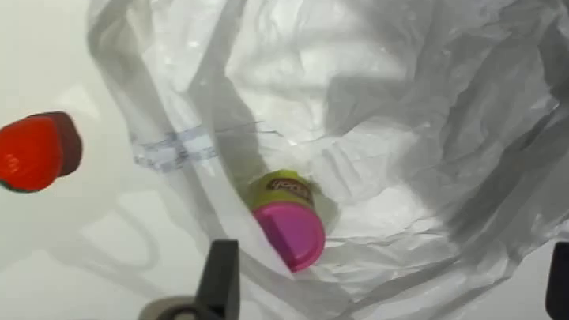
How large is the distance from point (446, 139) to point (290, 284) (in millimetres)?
134

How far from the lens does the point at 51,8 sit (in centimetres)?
34.7

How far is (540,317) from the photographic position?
0.453 m

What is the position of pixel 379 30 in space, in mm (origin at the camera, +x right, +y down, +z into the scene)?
(54, -74, 334)

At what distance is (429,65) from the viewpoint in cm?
34.1

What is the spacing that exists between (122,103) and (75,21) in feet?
0.320

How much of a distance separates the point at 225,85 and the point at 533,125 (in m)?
0.187

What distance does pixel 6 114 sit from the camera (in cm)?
38.1

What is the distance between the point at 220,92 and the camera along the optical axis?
338 mm

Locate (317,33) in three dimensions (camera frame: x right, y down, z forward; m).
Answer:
(0.019, -0.073, 0.337)

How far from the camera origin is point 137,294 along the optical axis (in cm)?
45.7

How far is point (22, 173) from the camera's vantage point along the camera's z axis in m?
0.338

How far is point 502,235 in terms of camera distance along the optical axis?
0.355 meters

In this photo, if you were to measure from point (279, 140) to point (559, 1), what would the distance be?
0.175 meters

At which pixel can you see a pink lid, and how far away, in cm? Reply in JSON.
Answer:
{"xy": [296, 234], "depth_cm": 34.3}
